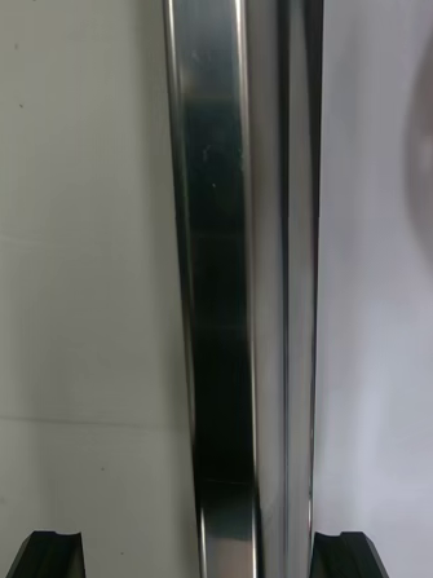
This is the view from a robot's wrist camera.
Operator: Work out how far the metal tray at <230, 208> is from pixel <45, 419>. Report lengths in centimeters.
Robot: 7.8 cm
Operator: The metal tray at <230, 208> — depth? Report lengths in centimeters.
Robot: 7.3 cm
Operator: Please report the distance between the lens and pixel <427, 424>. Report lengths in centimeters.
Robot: 11.2 cm
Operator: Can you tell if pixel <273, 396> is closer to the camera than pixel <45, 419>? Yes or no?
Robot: yes
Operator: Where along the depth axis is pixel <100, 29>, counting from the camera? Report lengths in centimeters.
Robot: 9.5 cm
